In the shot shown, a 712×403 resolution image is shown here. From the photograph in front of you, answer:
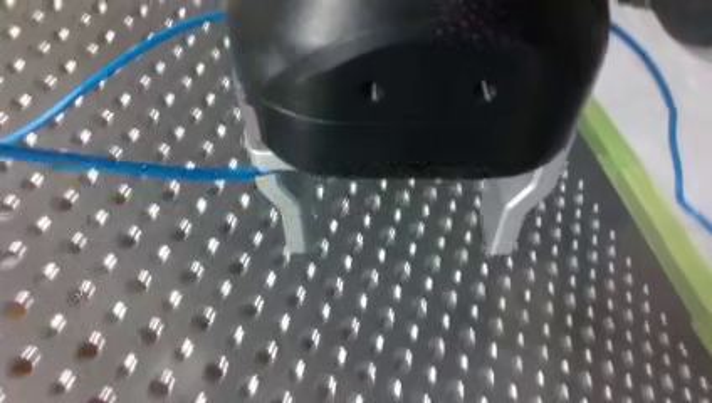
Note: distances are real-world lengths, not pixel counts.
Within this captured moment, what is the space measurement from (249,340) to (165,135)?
0.343ft

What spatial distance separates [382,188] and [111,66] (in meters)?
0.146

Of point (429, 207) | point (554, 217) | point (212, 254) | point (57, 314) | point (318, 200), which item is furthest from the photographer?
point (554, 217)

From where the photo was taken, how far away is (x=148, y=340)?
19.2 centimetres

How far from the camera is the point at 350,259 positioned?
247 mm

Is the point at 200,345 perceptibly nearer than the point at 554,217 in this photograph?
Yes

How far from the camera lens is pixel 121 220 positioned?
0.690 ft

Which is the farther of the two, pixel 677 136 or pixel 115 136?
pixel 677 136

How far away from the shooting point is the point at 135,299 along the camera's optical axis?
197mm

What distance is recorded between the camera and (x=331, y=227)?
0.826 feet

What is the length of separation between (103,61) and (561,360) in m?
0.275

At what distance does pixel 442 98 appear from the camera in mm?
79

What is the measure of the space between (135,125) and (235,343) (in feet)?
0.366

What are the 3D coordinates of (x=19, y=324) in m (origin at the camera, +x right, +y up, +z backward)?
(-0.119, -0.037, -0.177)

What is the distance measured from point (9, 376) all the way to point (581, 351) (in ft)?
0.857

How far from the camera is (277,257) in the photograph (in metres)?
0.231

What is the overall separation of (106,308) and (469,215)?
0.192m

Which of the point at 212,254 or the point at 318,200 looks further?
the point at 318,200

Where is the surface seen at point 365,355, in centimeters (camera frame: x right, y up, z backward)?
(0.2, -6.1, -22.4)

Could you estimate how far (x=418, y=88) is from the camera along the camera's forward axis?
7.7 centimetres

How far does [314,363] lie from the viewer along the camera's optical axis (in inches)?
8.39

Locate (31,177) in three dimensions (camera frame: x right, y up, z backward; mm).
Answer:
(-132, 16, -204)

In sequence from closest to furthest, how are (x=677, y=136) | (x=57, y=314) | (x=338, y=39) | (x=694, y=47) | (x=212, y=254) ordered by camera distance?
(x=338, y=39), (x=57, y=314), (x=212, y=254), (x=677, y=136), (x=694, y=47)
